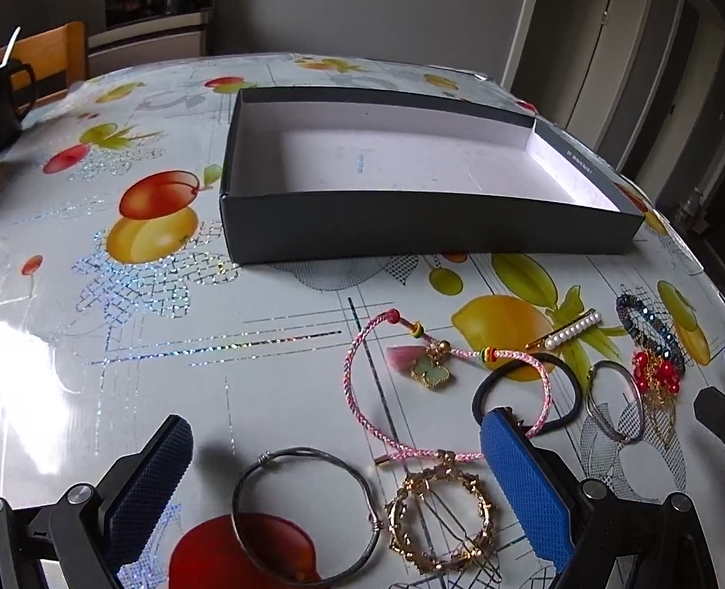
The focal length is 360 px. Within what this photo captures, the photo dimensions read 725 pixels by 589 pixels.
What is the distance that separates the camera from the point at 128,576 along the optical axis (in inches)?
2.82

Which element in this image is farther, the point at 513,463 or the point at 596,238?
the point at 596,238

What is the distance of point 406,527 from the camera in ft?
0.34

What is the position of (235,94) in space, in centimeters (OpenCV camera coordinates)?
(-14.0, -23.2, 34.9)

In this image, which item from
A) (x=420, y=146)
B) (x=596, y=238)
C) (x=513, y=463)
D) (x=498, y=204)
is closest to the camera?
(x=513, y=463)

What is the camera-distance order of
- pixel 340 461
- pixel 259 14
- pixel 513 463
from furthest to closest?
pixel 259 14, pixel 340 461, pixel 513 463

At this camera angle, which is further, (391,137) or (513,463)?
(391,137)

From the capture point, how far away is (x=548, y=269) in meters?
0.21

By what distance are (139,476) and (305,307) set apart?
4.12 inches

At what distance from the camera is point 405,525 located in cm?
10.4

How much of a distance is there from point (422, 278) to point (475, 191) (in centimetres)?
10.9

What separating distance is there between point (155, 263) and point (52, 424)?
97mm

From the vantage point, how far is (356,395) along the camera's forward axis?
0.444 ft

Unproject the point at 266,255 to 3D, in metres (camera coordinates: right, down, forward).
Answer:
(-0.047, -0.019, 0.171)

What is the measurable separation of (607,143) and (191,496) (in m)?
2.68

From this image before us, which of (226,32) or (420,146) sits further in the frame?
(226,32)

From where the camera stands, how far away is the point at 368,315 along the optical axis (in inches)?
6.41

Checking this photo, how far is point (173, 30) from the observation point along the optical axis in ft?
2.34

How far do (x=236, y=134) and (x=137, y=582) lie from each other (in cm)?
24.0

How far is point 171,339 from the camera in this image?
138 mm

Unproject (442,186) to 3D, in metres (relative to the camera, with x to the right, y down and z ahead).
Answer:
(0.058, -0.078, 0.247)

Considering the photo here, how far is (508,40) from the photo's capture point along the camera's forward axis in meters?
1.27

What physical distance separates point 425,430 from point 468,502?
1.31 inches
